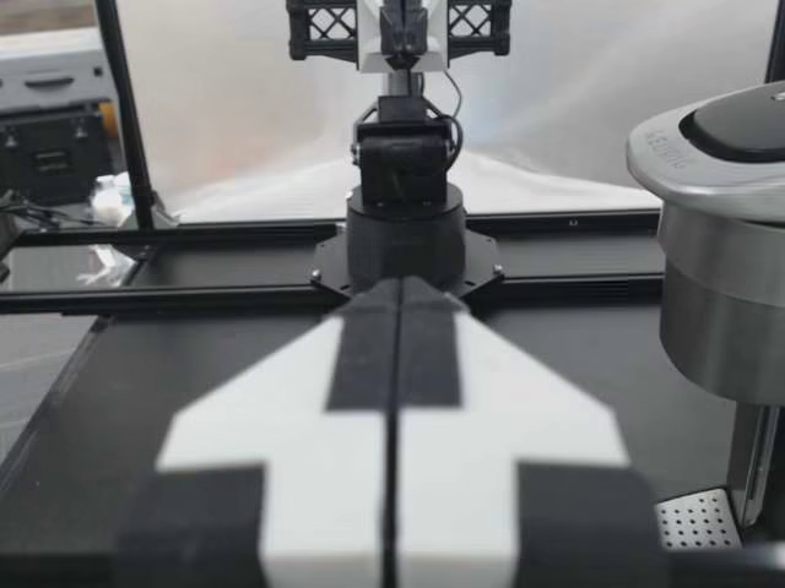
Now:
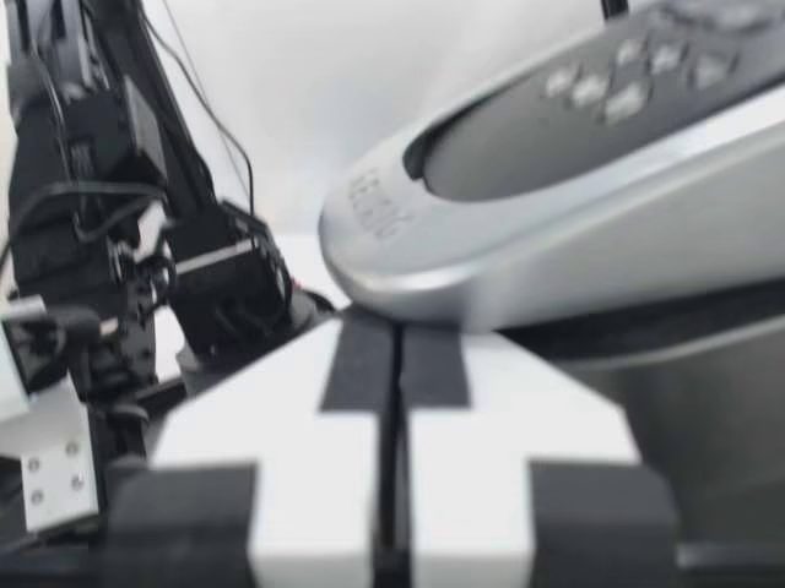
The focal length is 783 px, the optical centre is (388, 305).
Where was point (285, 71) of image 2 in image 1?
out of view
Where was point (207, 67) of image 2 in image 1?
out of view
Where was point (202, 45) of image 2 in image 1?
out of view
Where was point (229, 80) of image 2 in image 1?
out of view
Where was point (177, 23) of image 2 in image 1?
out of view
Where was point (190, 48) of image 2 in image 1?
out of view
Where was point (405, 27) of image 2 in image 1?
out of view
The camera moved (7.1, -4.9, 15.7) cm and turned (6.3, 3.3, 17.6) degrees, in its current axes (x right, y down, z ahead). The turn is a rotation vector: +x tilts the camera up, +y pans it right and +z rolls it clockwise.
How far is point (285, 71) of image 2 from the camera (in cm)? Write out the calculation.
Match in image 1: out of view, so can't triangulate
Depth ≈ 82.6 cm
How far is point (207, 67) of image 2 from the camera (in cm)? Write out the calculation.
Match in image 1: out of view, so can't triangulate
Depth ≈ 84.4 cm
